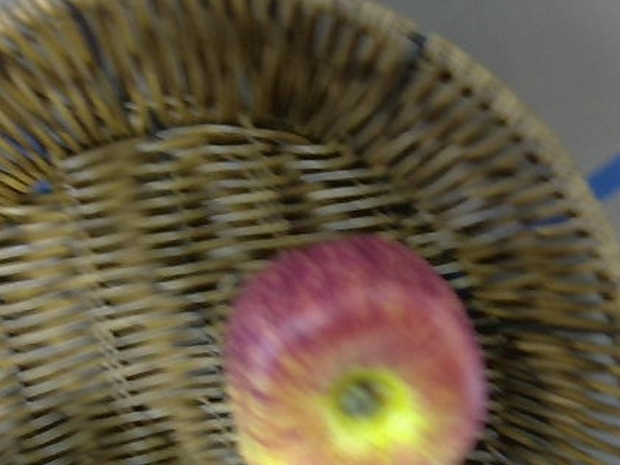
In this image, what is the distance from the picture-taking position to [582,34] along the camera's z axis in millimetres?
219

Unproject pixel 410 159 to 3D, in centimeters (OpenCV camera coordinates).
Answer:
(3.1, -2.2, 21.0)

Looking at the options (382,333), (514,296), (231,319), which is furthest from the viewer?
(514,296)

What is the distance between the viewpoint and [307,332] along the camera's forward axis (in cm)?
15.8

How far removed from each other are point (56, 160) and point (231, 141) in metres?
0.054

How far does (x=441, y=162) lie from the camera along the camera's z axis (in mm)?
205

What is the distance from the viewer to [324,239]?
222mm

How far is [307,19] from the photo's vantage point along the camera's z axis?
18.3cm

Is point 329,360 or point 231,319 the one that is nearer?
point 329,360

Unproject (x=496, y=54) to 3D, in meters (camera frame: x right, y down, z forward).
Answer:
(0.059, -0.056, 0.220)

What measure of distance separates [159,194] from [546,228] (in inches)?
4.67

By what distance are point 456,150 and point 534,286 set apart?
1.93 inches

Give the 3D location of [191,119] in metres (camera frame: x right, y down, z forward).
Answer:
(-0.036, -0.035, 0.216)

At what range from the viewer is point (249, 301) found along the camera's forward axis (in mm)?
172

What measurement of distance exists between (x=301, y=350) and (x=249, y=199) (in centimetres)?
7.5

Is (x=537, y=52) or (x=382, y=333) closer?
(x=382, y=333)

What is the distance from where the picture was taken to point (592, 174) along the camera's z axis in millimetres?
226

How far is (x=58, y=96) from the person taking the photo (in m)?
0.201

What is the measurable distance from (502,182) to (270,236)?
75 millimetres

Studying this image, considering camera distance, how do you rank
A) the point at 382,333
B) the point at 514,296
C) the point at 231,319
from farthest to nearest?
1. the point at 514,296
2. the point at 231,319
3. the point at 382,333

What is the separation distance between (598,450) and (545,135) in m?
0.098

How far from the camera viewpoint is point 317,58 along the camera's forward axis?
0.633ft
